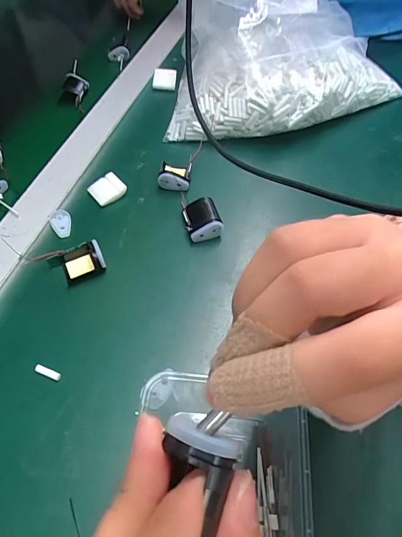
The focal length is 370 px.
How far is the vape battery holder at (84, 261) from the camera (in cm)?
37.1
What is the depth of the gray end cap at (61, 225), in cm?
40.5
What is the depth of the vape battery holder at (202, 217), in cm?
39.7
